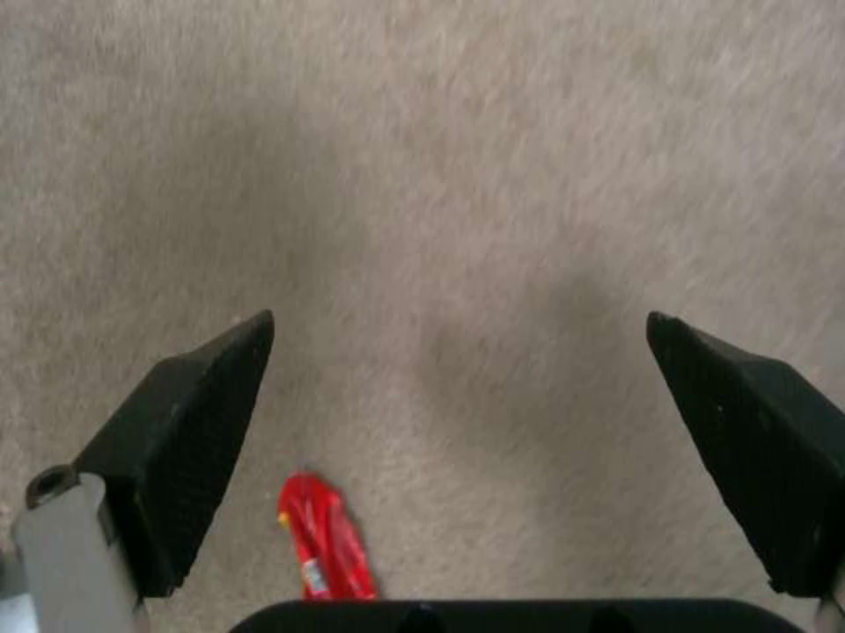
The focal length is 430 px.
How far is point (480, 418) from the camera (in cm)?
24.0
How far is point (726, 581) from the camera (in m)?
0.231
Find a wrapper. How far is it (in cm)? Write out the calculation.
Pixel: (325, 539)
Opposite edges: (296, 549), (357, 529)
Size in pixels = √((357 - 296)² + (549 - 529)²) = 64 px
True size ≈ 3.1 cm
Depth = focal length · true size / size in pixels = 430 · 3.1 / 64 = 20.8 cm
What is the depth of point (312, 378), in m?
0.239
